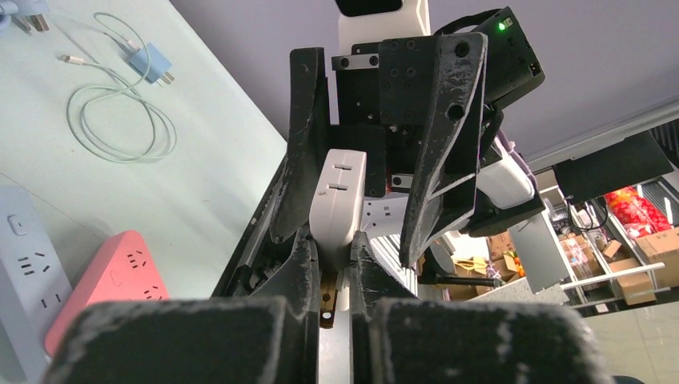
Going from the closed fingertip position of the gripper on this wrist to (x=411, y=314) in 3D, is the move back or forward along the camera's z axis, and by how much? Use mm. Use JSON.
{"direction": "back", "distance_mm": 116}

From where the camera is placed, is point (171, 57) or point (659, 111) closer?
point (171, 57)

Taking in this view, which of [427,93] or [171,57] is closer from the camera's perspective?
[427,93]

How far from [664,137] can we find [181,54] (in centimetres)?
493.2

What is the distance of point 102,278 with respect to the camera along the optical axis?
0.314 meters

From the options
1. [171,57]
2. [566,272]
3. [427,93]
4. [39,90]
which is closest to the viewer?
[427,93]

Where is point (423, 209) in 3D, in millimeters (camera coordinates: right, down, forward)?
(39, 8, 163)

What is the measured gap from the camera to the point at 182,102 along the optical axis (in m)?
0.551

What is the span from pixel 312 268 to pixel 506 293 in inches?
148.91

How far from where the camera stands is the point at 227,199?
554mm

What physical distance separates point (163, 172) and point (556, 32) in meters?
0.687

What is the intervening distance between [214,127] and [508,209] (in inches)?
19.33

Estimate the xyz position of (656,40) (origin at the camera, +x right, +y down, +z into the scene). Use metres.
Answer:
(0.546, -0.264, 0.593)

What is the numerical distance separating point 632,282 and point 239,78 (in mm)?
4035

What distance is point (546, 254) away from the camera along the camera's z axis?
91.4 cm

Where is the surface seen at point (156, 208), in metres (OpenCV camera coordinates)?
(-0.240, 0.021, 0.443)

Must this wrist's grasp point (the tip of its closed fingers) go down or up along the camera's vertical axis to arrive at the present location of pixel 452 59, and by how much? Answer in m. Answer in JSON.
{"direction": "up", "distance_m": 0.087}

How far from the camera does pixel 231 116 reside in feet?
2.104

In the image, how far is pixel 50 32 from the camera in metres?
0.416

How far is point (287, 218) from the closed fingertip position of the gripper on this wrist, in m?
0.047

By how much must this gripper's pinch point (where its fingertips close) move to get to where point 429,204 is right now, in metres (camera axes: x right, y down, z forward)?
(0.046, -0.013, 0.024)

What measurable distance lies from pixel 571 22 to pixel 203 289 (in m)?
0.730

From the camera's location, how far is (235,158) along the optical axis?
0.606 meters

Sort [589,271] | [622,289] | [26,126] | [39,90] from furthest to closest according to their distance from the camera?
[589,271] > [622,289] > [39,90] > [26,126]

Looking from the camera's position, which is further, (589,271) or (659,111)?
(589,271)

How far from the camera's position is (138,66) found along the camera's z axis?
19.50 inches

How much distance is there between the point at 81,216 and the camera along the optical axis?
366mm
